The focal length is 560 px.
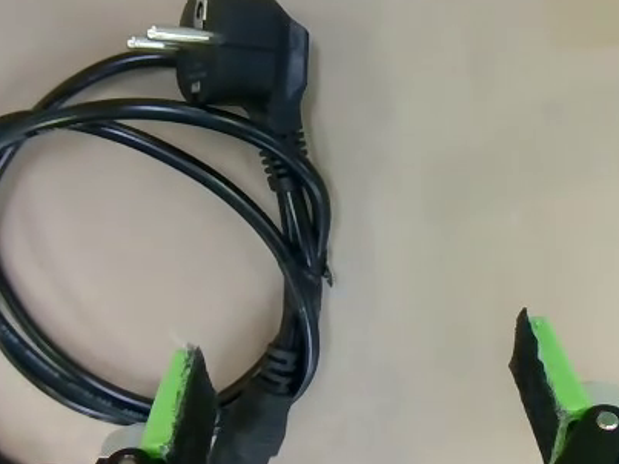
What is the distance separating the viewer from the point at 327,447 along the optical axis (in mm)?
234

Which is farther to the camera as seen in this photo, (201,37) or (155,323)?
(155,323)

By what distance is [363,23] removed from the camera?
180mm

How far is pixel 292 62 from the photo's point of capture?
164 millimetres

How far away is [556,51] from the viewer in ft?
0.58

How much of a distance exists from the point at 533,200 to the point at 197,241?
12.7cm

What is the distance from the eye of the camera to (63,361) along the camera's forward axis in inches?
8.69

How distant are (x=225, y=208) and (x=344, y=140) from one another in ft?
0.16

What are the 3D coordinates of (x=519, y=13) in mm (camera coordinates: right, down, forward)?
(73, -77, 175)

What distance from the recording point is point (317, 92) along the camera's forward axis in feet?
0.62

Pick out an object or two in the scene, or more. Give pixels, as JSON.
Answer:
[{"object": "coiled cable", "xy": [241, 54]}]

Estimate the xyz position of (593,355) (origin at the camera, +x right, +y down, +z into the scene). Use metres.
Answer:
(0.121, 0.055, 0.215)

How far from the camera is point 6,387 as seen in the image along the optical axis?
9.29 inches

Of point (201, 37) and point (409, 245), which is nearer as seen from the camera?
point (201, 37)

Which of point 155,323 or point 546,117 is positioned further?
point 155,323

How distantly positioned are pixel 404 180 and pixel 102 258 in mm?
121

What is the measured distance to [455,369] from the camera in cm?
21.9

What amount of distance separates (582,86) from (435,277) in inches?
3.58
